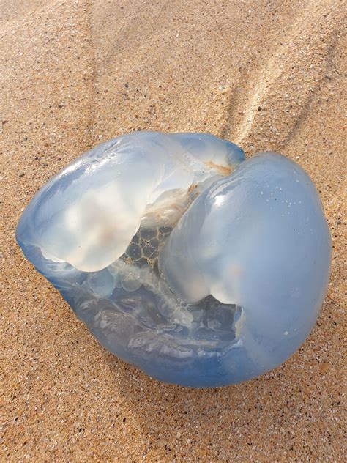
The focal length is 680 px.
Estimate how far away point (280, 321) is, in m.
0.58
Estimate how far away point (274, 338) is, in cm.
59.2
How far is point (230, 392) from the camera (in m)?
0.70
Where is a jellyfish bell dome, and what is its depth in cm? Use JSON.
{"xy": [185, 253], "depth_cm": 61.9}
